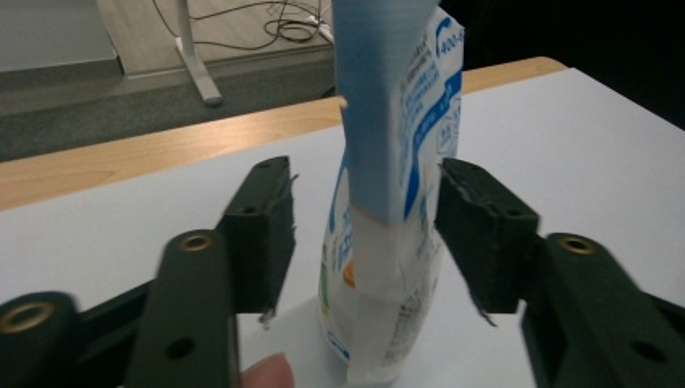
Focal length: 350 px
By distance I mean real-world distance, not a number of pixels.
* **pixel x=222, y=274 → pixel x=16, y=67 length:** 152cm
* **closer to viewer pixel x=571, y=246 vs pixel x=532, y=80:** pixel x=571, y=246
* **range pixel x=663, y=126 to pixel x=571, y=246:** 52cm
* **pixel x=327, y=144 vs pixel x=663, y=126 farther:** pixel x=663, y=126
